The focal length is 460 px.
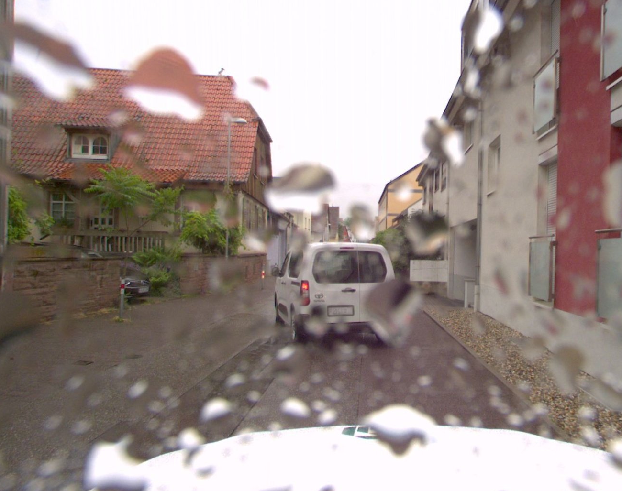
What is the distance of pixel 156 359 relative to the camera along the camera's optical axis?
6907mm

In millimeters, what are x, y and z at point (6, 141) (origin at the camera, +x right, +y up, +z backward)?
(-5409, 1864, -9298)

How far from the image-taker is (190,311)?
12.1 metres

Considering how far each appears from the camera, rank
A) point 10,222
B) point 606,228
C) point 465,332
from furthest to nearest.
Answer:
point 10,222
point 465,332
point 606,228

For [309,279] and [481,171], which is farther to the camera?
[481,171]

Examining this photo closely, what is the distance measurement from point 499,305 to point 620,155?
549 centimetres

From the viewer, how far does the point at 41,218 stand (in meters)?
14.2

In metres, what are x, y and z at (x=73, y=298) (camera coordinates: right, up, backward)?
(-5.05, -1.14, -10.89)

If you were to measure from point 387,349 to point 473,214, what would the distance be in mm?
7264

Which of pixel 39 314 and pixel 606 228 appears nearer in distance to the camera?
pixel 606 228

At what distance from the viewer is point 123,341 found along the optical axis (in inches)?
322

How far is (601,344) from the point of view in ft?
17.3

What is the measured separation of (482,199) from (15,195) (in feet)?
34.7

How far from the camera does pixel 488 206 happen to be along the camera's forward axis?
37.3ft

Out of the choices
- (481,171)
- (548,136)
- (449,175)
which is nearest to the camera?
(548,136)

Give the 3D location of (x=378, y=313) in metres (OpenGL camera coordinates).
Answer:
(1.16, -1.12, -7.64)

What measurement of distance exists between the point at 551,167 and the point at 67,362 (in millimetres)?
7920

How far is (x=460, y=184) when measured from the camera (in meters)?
15.6

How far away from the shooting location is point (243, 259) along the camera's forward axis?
20328mm

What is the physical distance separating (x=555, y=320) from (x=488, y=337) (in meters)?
1.44

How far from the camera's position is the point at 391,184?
52.6 m

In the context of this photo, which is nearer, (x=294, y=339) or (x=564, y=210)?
(x=564, y=210)

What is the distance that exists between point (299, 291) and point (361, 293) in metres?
1.02
